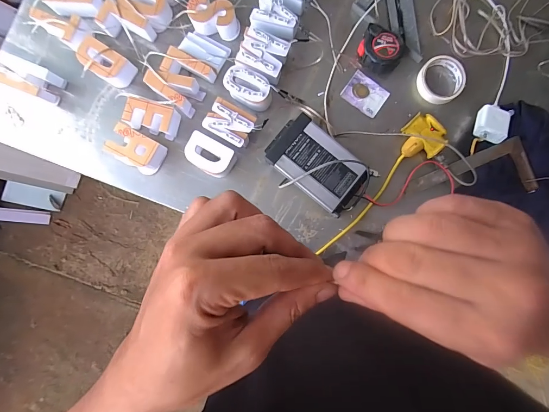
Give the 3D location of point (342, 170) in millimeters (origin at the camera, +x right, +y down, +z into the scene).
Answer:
(128, -65, 564)

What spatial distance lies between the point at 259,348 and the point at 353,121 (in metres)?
0.55

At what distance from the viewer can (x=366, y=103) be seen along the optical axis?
626 millimetres

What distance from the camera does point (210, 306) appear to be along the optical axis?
15.0cm

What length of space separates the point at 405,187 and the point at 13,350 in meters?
1.87

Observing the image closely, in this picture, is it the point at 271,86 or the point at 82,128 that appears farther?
the point at 82,128

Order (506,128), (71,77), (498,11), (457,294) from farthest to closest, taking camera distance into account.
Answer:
(71,77), (498,11), (506,128), (457,294)

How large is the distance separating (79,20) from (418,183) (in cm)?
71.5

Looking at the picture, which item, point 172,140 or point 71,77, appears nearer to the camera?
point 172,140

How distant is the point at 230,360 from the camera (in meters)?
0.16

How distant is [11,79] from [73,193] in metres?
0.95

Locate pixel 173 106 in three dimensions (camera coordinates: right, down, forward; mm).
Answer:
(-184, -185, 599)

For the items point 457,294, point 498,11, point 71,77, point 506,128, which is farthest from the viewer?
point 71,77

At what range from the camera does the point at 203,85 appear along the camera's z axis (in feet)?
2.11

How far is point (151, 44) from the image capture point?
25.76 inches

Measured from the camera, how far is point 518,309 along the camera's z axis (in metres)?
0.12

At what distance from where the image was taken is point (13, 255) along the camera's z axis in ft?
4.80

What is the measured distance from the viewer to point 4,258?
1.47 m

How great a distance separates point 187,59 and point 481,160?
1.972 feet

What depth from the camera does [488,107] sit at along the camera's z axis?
1.869 feet

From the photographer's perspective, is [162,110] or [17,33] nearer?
[162,110]

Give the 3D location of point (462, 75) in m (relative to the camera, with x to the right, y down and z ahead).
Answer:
(0.387, -0.267, 0.598)

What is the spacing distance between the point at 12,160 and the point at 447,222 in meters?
1.61
